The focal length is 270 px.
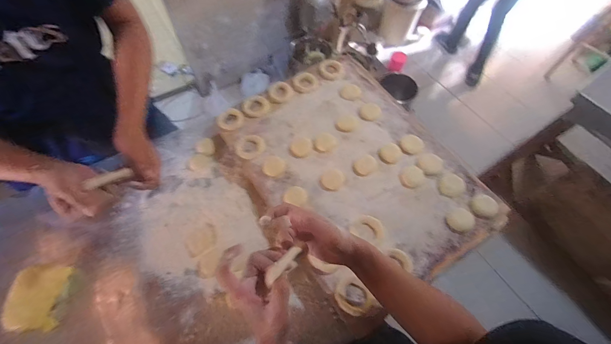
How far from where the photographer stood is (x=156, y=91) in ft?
6.62

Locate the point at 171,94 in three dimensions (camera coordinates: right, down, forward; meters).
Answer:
(-1.048, -0.609, 2.112)

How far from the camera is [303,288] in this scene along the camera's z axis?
546mm

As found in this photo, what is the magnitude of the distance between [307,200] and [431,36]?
256.8 centimetres

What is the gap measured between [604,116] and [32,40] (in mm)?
1688

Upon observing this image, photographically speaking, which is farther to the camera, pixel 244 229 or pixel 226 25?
pixel 226 25

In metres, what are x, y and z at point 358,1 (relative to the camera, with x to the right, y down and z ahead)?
(0.335, -1.086, 1.719)

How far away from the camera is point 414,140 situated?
65.6 cm

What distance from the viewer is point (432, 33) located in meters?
2.46

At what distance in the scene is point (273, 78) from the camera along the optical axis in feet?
6.84

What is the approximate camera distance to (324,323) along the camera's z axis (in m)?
0.52

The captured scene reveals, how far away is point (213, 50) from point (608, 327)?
273.9cm

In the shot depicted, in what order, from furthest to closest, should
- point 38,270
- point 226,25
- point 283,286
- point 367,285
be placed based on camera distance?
1. point 226,25
2. point 38,270
3. point 367,285
4. point 283,286

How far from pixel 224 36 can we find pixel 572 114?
1891 millimetres

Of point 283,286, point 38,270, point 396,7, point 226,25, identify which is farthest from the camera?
point 396,7

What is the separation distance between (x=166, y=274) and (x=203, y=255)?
0.08 metres

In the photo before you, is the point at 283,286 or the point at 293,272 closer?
the point at 283,286

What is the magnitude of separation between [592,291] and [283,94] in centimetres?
191.2

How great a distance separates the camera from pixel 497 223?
58.7 centimetres

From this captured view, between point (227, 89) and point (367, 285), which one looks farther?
point (227, 89)

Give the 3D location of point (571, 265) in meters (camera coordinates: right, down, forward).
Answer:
(1.495, 0.524, 1.515)

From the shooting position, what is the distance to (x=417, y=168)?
2.041 feet

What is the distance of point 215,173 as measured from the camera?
26.59 inches
